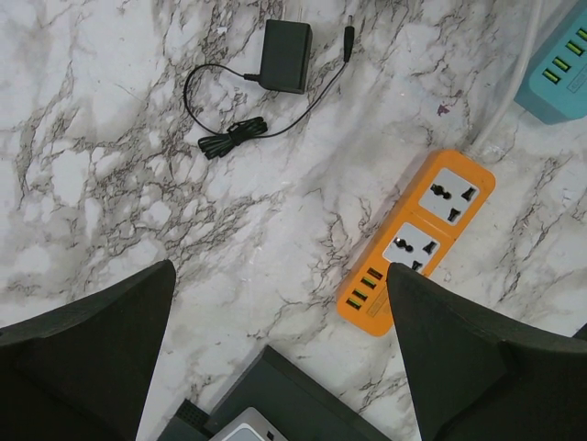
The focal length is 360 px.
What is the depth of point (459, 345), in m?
0.085
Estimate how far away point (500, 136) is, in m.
0.288
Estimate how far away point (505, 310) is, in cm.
31.1
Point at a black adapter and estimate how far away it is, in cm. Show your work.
Position in the image: (288, 39)
Endpoints: (280, 91), (290, 22)
Apparent span = sqrt((290 - 280)^2 + (91 - 22)^2) = 70 px
Physical span: about 5.1 cm
Distance from the camera = focal length * physical span / apparent span = 360 * 5.1 / 70 = 26.2 cm
